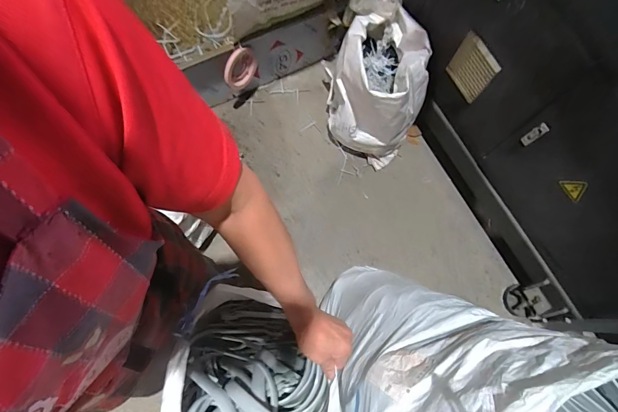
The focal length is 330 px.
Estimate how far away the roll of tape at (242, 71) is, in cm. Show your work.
Edges: (240, 46), (240, 91)
Actual span ~ 17.0 cm
Span in pixels = 91 - 46 = 45 px
Depth = focal length * actual span / span in pixels = 330 * 17.0 / 45 = 124.7 cm
